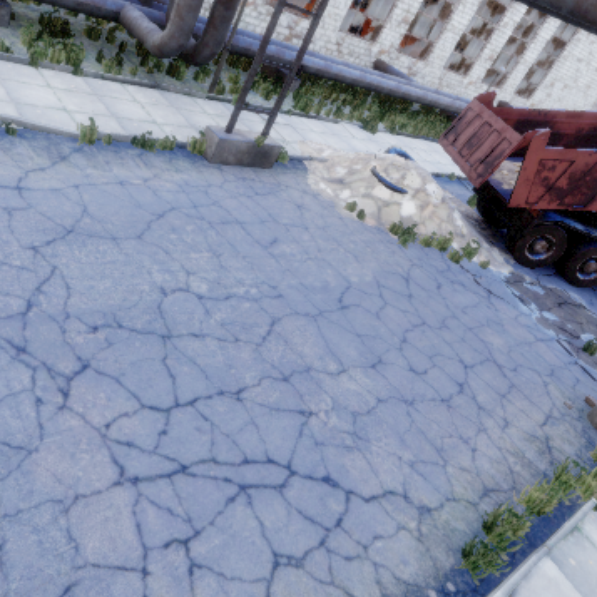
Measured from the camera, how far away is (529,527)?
22.2ft

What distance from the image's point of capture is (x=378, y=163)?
525 inches

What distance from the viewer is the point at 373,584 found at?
5176mm

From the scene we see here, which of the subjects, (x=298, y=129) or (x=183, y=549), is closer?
(x=183, y=549)

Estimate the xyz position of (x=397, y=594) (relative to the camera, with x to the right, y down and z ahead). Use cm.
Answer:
(86, 267, 522)

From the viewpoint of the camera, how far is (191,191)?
9.46 metres

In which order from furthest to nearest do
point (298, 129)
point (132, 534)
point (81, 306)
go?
point (298, 129), point (81, 306), point (132, 534)

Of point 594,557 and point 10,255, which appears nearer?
point 10,255

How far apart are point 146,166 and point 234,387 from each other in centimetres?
513

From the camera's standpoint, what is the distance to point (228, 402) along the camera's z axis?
6005 millimetres

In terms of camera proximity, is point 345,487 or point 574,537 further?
point 574,537

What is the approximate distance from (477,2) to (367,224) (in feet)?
74.6

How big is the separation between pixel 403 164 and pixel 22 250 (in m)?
9.56

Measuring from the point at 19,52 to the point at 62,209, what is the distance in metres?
6.16

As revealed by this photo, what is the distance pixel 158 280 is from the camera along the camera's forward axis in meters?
7.06

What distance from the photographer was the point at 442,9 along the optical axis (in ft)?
136

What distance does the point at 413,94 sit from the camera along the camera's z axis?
2286cm

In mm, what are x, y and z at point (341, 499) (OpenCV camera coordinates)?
(407, 2036, 5747)

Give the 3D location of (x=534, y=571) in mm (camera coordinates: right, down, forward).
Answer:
(2420, 2824, 6141)

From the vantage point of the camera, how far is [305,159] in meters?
13.3

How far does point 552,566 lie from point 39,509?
5367 millimetres

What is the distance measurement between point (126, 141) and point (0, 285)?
5013 mm

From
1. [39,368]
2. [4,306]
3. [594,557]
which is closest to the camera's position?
[39,368]
